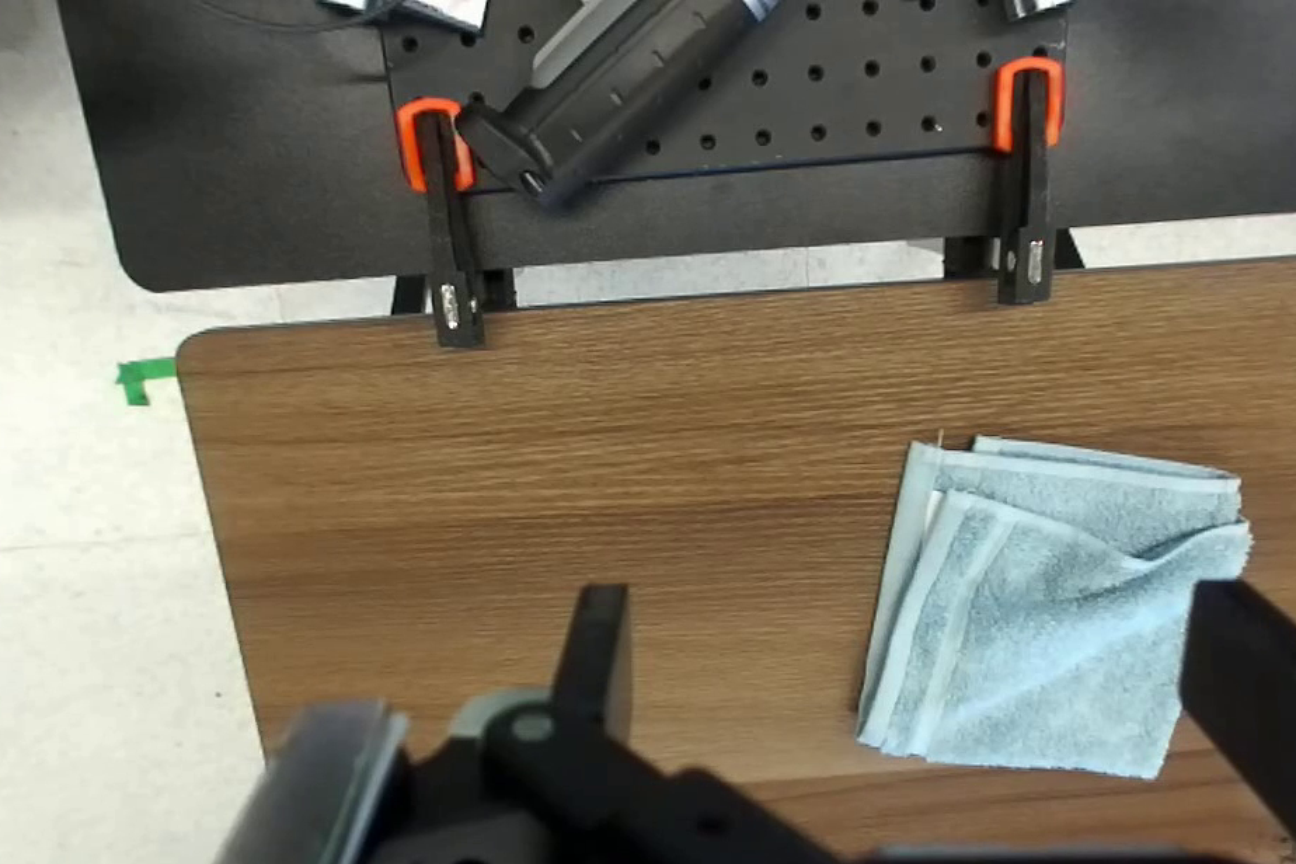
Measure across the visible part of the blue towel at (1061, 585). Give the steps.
Actual span ≈ 18.2 cm
Edge pixels: (1032, 769), (1083, 449)
Span in pixels = √((1083 − 1032)² + (769 − 449)²) = 324 px
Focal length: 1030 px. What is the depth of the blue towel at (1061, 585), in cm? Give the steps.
Distance from the camera = focal length × actual span ÷ span in pixels = 1030 × 18.2 ÷ 324 = 57.9 cm
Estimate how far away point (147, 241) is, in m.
0.486
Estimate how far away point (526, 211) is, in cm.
48.3
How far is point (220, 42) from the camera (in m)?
0.456
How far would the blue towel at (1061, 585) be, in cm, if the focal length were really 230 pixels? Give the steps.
Distance from the camera = focal length × actual span ÷ span in pixels = 230 × 18.2 ÷ 324 = 12.9 cm
